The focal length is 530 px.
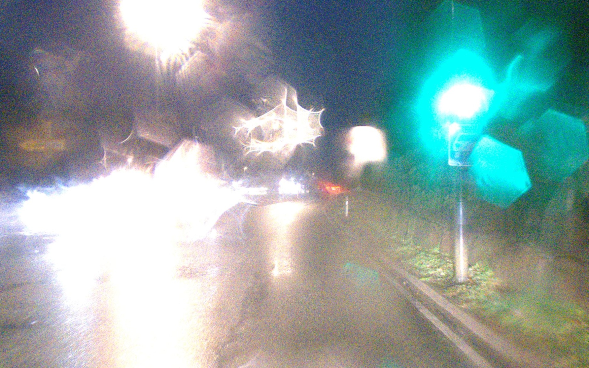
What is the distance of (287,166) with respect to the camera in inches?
2717

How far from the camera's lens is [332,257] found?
40.4 ft

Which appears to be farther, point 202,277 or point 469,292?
point 202,277

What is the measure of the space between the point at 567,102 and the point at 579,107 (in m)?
0.33

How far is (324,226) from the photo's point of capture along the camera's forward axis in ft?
75.9

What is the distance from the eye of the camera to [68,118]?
680 inches

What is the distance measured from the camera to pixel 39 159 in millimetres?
16995

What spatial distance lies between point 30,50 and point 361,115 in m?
12.6

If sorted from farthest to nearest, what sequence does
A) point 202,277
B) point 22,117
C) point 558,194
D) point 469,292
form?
point 22,117
point 202,277
point 469,292
point 558,194

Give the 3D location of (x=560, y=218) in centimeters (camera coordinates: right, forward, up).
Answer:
(314, 622, -39)

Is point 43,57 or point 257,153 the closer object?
point 43,57

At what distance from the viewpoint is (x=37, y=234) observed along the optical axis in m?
17.0

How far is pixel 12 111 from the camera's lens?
1682cm

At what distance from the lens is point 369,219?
21498 mm

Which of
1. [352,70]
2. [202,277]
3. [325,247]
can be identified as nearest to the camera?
[202,277]

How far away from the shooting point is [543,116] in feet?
22.9

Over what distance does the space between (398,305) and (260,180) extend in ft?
202

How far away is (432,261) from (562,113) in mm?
4088

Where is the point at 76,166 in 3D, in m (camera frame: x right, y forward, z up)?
(-7.02, 17.35, 0.54)

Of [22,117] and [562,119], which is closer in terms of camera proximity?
[562,119]

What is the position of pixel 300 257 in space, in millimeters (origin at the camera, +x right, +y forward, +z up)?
(148, 12169, -1605)

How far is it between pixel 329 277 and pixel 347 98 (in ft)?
46.8

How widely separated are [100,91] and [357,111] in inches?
407
